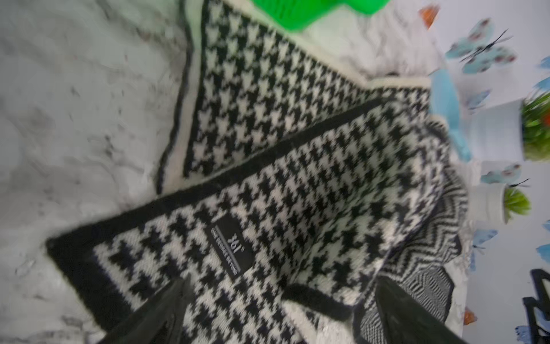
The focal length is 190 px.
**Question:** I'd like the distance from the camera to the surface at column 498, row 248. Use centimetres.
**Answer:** 56.7 cm

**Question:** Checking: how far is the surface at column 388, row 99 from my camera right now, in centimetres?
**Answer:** 25.7 cm

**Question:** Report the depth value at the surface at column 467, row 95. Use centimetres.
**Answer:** 56.9 cm

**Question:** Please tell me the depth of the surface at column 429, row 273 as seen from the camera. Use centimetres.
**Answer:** 41.4 cm

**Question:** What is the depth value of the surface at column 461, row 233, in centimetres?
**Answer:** 56.6 cm

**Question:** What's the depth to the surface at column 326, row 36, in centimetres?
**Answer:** 27.9 cm

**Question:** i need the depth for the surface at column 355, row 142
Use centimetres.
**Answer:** 25.6 cm

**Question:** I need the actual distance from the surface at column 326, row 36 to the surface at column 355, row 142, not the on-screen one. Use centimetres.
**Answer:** 15.4 cm

